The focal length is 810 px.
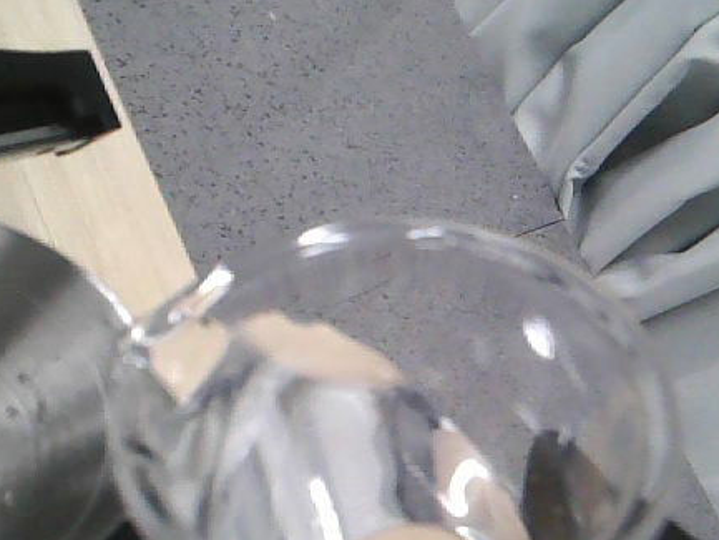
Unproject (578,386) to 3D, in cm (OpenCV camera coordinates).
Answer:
(2.2, 1.2, 8.2)

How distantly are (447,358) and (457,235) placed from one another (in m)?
0.014

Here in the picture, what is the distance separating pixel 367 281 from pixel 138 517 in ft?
0.113

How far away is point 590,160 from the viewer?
1.740ft

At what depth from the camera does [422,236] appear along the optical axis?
89mm

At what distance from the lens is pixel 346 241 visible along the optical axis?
91 mm

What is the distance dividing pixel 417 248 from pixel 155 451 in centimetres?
3.2

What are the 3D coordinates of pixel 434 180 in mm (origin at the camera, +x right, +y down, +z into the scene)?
(43, -52, 469)

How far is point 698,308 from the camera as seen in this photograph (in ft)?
1.775

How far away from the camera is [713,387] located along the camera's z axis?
549 millimetres

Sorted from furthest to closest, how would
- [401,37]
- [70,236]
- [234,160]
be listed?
[401,37] > [234,160] > [70,236]

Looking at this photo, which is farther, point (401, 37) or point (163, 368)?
point (401, 37)

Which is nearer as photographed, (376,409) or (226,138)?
(376,409)

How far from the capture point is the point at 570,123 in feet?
1.775

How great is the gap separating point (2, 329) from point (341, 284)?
0.166 feet

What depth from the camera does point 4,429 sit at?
0.110m

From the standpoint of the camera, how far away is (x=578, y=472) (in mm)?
99

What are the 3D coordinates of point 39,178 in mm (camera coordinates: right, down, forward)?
(-106, -30, 276)

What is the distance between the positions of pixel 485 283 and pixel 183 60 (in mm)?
314

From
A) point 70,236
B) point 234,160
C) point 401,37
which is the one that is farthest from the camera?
point 401,37

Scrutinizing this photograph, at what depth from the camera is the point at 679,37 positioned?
18.56 inches

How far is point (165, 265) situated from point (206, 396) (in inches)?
8.70

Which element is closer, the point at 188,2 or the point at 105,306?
the point at 105,306
